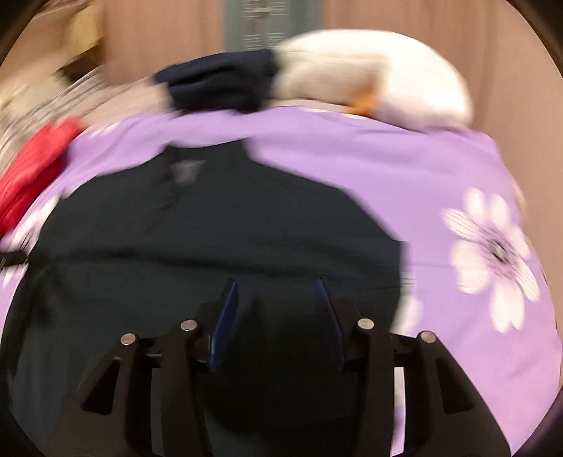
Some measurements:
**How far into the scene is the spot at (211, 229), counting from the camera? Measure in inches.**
Approx. 8.9 inches.

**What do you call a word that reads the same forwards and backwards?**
A word that reads the same both ways is called a palindrome.

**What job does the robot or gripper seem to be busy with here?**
Folding or handling clothes

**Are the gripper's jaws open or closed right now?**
The gripper's jaws are open.

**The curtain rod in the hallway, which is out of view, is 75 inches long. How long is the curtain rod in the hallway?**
75 inches

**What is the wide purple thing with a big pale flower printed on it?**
It looks like a floral sheet or cover spread over a bed.

